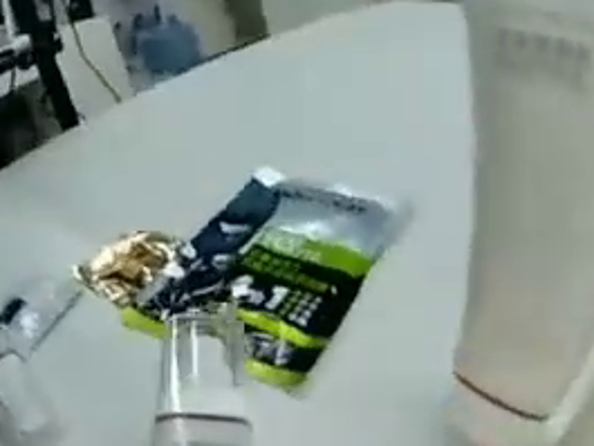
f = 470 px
* **estimated depth of pixel <319, 361>:** 20.4 centimeters
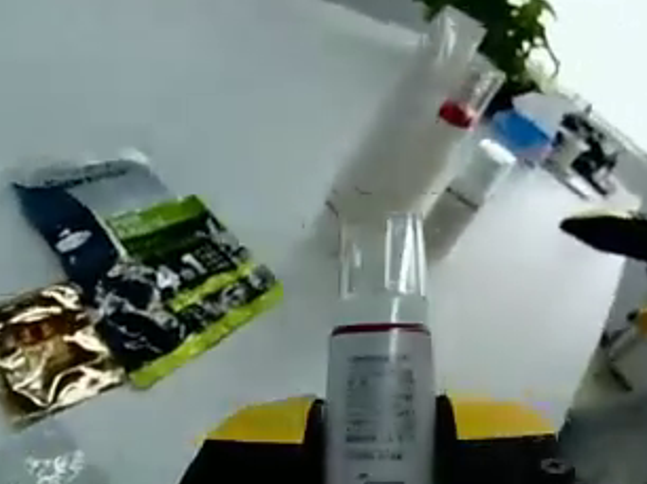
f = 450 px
* **estimated depth of pixel <256, 30>:** 66.7 centimeters
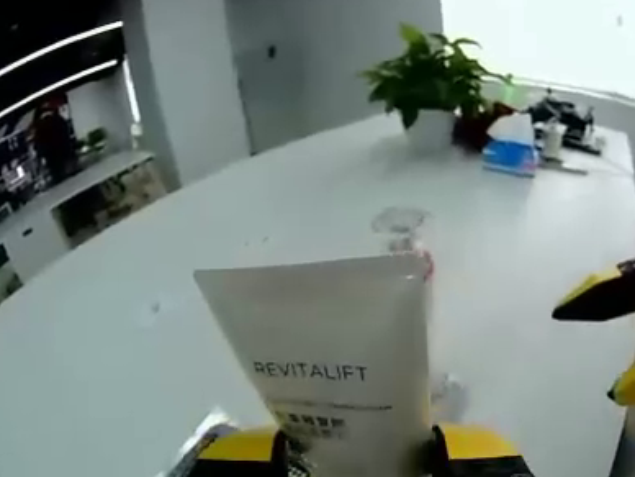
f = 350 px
* **estimated depth of pixel <457, 405>:** 26.9 centimeters
